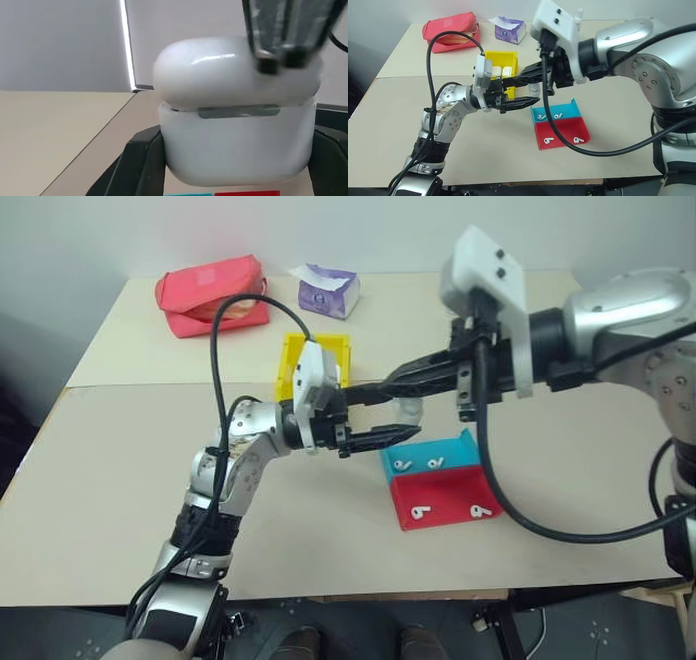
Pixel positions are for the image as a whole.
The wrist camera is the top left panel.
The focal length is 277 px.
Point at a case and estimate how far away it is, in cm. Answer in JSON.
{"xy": [236, 122], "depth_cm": 8.2}
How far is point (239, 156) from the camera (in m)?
0.09
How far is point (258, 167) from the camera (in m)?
0.09
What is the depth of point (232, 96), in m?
0.07
